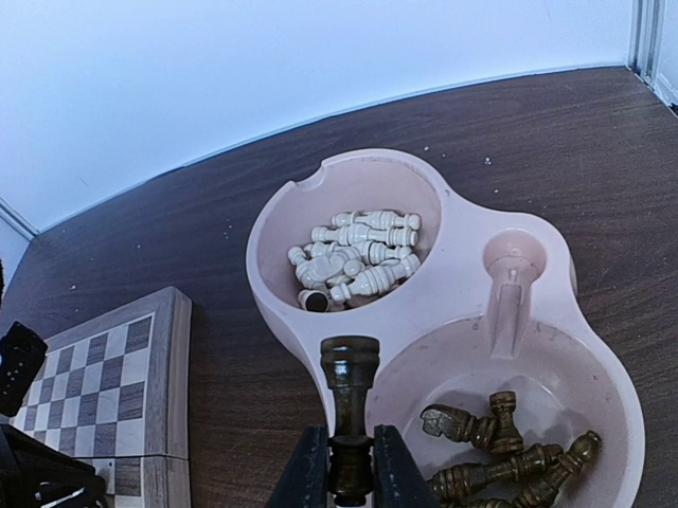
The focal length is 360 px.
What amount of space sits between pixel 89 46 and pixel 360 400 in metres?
0.516

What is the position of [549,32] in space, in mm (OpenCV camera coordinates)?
(235, -250, 312)

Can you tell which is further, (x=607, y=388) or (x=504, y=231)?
(x=504, y=231)

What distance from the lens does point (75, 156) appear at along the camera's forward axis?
0.474m

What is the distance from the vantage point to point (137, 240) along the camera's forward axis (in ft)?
1.298

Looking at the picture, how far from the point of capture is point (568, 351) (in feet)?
0.455

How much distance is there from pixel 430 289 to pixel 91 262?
0.460 metres

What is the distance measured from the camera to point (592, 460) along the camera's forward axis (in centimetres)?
11.6

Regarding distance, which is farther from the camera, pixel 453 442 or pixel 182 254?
pixel 182 254

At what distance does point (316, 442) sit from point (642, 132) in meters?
0.357

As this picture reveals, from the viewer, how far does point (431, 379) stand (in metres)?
0.177

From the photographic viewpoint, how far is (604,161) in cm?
23.6

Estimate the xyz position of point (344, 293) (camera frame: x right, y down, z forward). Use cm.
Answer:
(0.0, 2.6, 21.6)

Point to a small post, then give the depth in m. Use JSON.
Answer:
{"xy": [512, 271], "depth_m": 0.177}

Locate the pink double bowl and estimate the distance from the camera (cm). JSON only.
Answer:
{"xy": [441, 184], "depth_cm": 21.0}

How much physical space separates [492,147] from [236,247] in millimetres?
245

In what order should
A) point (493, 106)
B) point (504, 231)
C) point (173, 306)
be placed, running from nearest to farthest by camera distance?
point (504, 231) → point (173, 306) → point (493, 106)

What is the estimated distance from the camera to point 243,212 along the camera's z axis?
348 mm

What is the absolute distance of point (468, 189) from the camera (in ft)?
0.877
